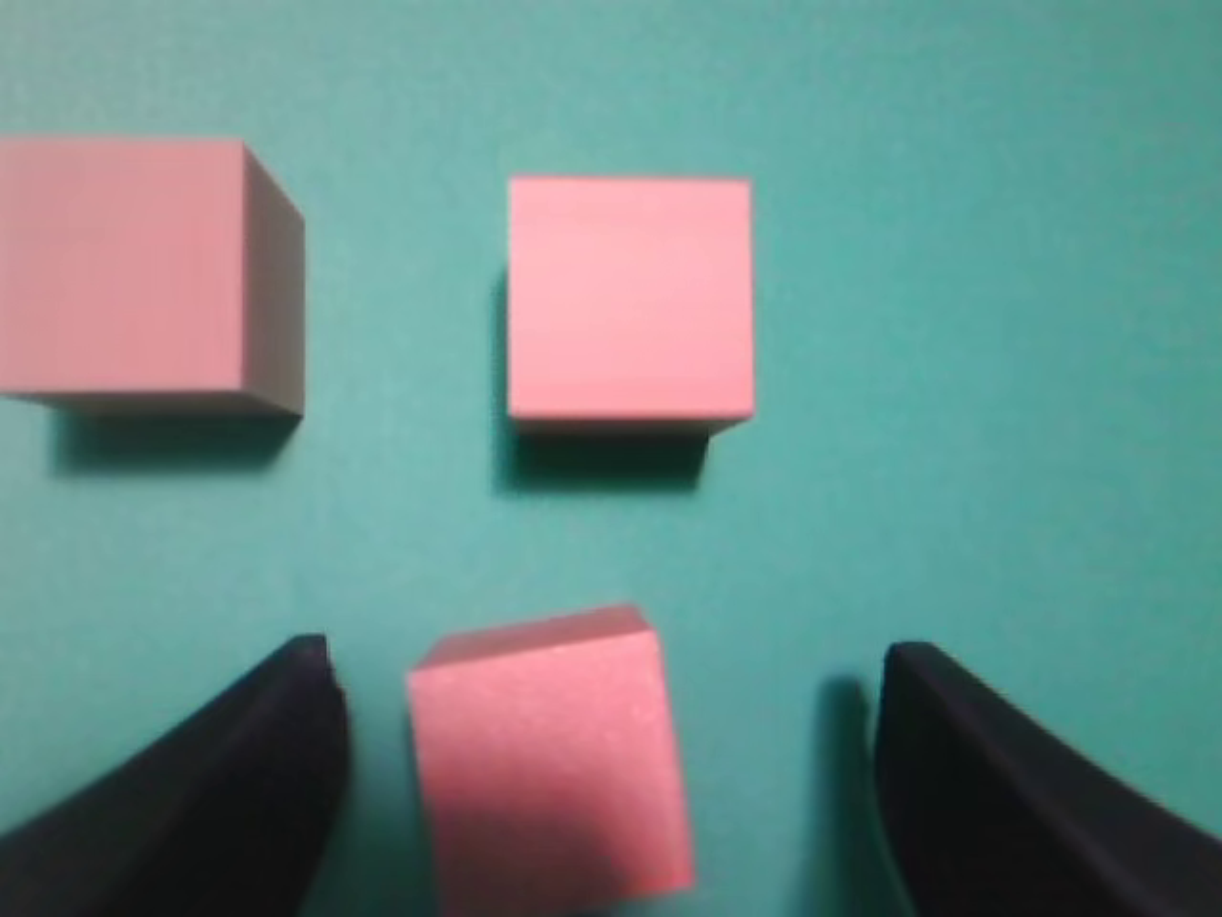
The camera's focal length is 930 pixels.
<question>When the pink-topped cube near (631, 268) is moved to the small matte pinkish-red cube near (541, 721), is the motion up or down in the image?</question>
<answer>down</answer>
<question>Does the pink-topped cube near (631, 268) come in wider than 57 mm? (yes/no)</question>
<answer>no</answer>
